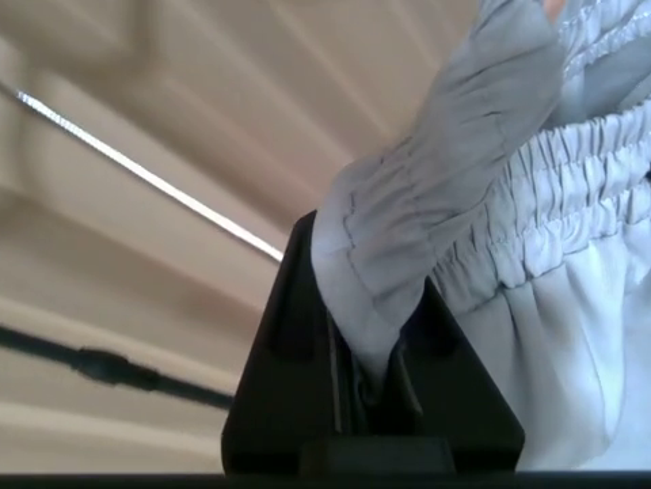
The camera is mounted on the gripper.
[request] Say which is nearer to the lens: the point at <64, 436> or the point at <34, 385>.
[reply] point at <34, 385>
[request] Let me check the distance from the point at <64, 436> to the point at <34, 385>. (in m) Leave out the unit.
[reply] 0.183
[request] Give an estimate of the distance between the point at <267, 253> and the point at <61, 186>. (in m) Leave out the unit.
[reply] 0.293
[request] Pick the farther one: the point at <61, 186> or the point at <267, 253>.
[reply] point at <267, 253>
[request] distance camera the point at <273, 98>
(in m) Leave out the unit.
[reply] 0.556
